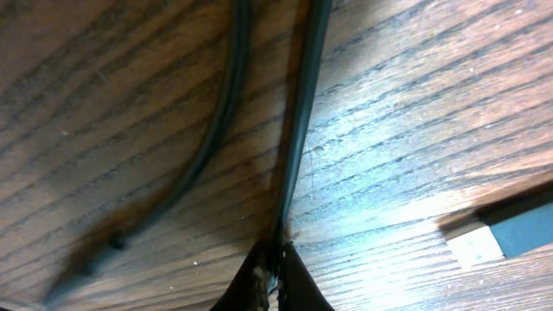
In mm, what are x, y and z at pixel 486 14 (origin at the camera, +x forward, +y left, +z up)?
(56, -42, 29)

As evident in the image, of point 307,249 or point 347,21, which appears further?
point 307,249

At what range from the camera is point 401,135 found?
0.236 ft

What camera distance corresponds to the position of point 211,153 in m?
0.07

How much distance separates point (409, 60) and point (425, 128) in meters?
0.02

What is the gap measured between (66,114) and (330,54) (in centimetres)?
6.1

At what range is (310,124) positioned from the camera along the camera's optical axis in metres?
0.07

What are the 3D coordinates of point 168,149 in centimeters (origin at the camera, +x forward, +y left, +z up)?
(7.0, 2.7, 0.2)

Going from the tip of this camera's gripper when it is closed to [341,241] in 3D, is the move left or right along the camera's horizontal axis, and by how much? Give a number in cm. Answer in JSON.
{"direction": "right", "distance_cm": 2.3}

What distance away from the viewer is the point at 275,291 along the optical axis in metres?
0.11

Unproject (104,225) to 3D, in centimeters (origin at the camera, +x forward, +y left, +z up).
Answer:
(8.6, 5.4, -2.1)

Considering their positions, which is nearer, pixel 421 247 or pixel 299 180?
pixel 299 180

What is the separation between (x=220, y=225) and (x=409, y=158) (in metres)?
0.06

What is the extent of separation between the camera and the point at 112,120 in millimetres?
65

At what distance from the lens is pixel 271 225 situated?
0.09m

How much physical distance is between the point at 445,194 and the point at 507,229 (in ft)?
0.08

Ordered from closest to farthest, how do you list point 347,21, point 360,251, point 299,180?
point 347,21
point 299,180
point 360,251

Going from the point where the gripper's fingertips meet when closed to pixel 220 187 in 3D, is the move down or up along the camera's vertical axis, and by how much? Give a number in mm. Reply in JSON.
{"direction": "up", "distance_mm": 25}

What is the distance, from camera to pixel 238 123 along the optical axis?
0.219ft

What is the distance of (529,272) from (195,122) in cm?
14.5

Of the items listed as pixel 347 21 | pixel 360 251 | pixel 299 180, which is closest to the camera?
pixel 347 21

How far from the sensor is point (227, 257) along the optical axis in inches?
3.90

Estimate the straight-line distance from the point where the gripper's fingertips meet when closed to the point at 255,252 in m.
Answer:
0.02

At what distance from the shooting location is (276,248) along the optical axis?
0.302 ft

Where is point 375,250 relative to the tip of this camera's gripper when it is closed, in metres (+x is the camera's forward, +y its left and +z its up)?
(0.005, -0.036, 0.000)

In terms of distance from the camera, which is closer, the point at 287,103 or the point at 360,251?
the point at 287,103

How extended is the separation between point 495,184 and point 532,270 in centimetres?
6.3
